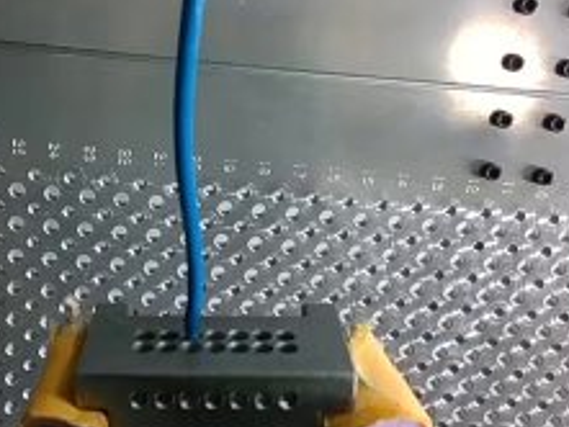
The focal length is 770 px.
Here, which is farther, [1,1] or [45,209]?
[45,209]

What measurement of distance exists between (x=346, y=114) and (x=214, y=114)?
0.073 meters

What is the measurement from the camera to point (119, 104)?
0.425 m

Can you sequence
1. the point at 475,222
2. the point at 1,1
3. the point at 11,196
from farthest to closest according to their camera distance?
the point at 475,222, the point at 11,196, the point at 1,1

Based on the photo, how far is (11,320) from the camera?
45.3cm

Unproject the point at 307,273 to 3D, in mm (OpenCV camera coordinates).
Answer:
(14, 36, 463)

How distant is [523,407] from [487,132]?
0.179 meters

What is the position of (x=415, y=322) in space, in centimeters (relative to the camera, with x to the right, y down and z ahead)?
(7.9, 6.7, 48.1)

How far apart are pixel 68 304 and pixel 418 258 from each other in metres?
0.209

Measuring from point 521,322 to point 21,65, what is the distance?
12.97 inches

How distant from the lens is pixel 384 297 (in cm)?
47.3

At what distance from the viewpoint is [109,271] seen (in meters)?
0.450

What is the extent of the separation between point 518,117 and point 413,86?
6.2 centimetres

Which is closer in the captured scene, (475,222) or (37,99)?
(37,99)

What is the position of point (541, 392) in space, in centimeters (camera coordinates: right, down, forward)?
(16.0, 11.2, 50.2)

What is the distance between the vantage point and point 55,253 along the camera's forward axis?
444 mm

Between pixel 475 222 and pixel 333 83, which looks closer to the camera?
pixel 333 83

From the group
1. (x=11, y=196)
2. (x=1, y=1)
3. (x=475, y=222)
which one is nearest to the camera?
(x=1, y=1)

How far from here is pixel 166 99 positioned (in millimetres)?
427

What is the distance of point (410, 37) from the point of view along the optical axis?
0.432m

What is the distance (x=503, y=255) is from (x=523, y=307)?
3.7cm

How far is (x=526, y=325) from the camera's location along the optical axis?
488 millimetres

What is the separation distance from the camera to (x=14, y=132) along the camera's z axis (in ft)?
1.386
